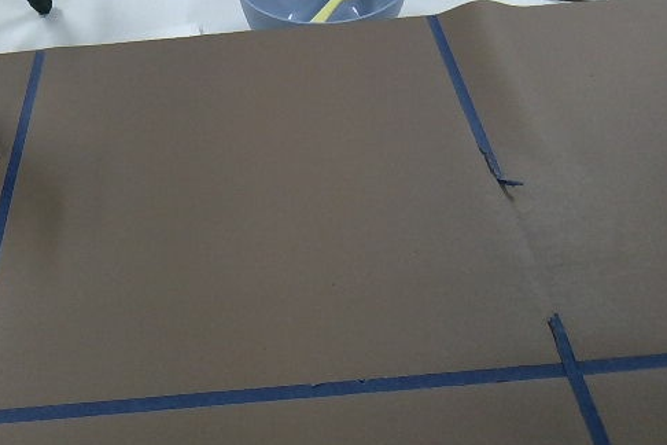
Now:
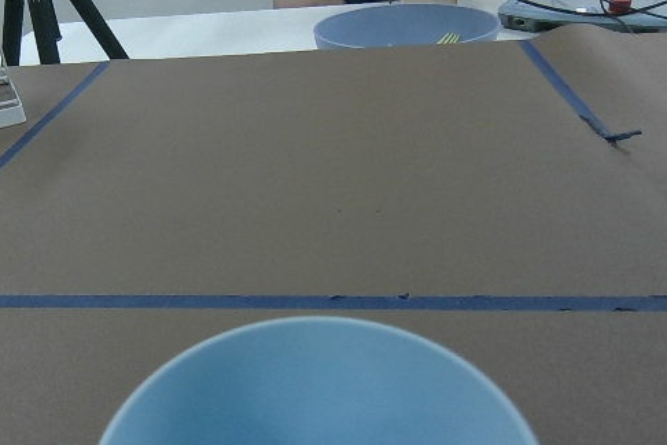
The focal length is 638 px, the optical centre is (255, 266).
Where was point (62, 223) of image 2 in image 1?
[87, 313]
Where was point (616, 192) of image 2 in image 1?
[502, 251]
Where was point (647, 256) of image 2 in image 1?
[519, 324]
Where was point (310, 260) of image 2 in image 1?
[293, 345]
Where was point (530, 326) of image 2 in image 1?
[445, 402]
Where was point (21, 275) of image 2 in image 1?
[76, 379]
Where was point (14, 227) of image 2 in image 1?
[48, 321]
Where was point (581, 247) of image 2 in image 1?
[477, 318]
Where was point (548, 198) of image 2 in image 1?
[455, 261]
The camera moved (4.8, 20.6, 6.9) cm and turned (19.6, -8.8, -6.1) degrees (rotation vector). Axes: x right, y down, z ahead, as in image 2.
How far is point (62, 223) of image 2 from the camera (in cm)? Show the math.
In image 1: (87, 313)
Lens distortion: small
Corrected for the turn = (87, 313) rotated by (-19.6, 8.8, 6.1) degrees = (163, 528)
Parallax in y = 528 − 223 = 305 px
Pixels from centre = 528 − 266 = 262 px
Depth = (focal length × move down − pixels from centre × move ahead) / parallax = (638 × 20.6 − 262 × 6.9) / 305 = (13142.8 − 1807.8) / 305 = 11335 / 305 = 37.2 cm
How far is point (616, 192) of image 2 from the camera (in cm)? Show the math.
In image 1: (502, 251)
Lens distortion: small
Corrected for the turn = (502, 251) rotated by (-19.6, 8.8, 6.1) degrees = (631, 521)
Parallax in y = 521 − 192 = 329 px
Pixels from centre = 521 − 266 = 255 px
Depth = (focal length × move down − pixels from centre × move ahead) / parallax = (638 × 20.6 − 255 × 6.9) / 329 = (13142.8 − 1759.5) / 329 = 11383.3 / 329 = 34.6 cm
